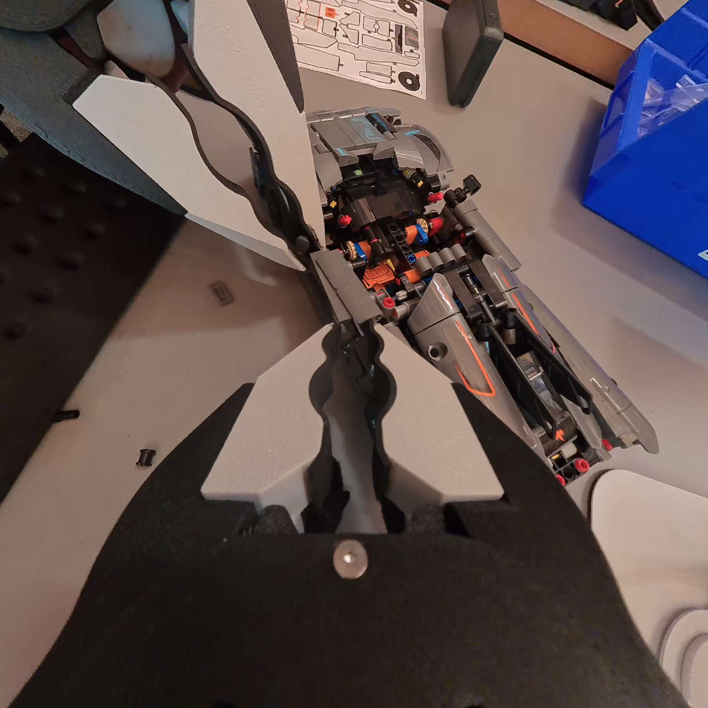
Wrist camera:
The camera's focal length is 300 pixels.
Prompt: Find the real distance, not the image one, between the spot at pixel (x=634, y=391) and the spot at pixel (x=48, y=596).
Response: About 38.9cm.

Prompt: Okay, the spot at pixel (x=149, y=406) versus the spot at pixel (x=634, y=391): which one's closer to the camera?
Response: The spot at pixel (x=149, y=406).

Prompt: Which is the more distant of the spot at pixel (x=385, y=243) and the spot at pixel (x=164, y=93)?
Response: The spot at pixel (x=385, y=243).

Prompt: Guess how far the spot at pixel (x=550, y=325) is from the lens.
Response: About 16.4cm.

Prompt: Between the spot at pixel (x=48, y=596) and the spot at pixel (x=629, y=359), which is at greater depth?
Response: The spot at pixel (x=629, y=359).

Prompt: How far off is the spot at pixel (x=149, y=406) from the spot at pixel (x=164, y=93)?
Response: About 14.6cm.

